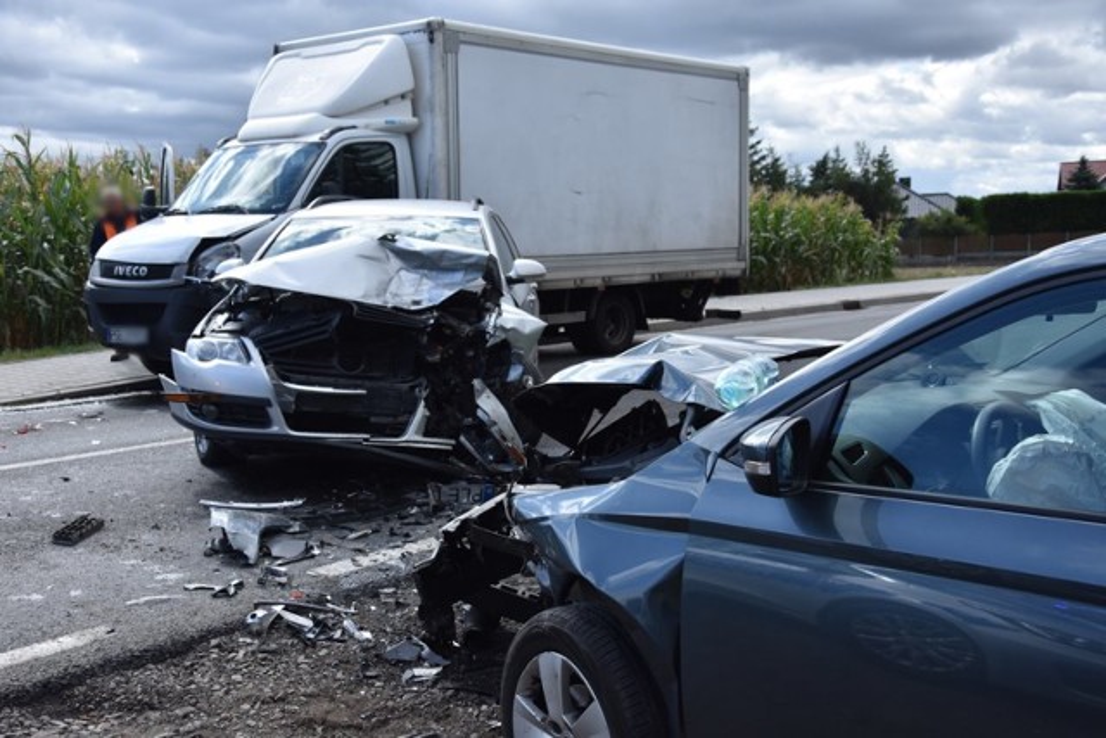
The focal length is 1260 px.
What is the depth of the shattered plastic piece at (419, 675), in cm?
493.4
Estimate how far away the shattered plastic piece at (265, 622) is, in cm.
553.9
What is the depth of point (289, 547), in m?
6.727
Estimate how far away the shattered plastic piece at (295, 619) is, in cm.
550.6
